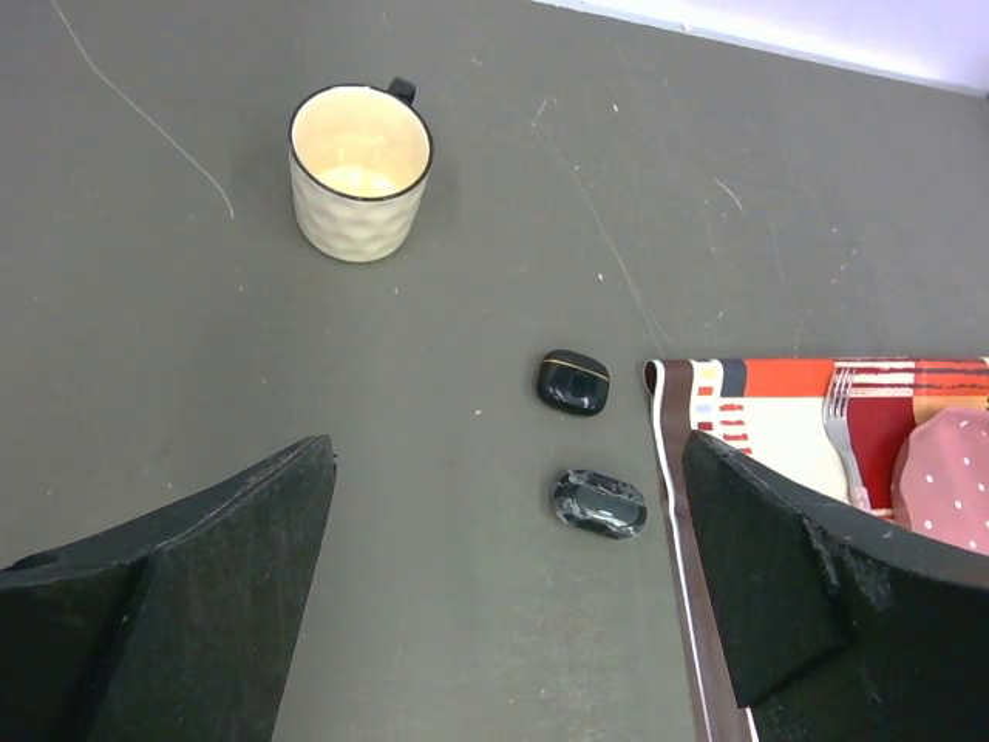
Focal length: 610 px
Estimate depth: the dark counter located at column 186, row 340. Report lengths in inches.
15.3in
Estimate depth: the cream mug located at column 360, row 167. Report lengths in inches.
16.8in
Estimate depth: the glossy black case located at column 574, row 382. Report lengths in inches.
17.0in
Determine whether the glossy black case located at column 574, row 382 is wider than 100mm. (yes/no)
No
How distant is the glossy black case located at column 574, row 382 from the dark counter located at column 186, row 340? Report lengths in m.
0.262m
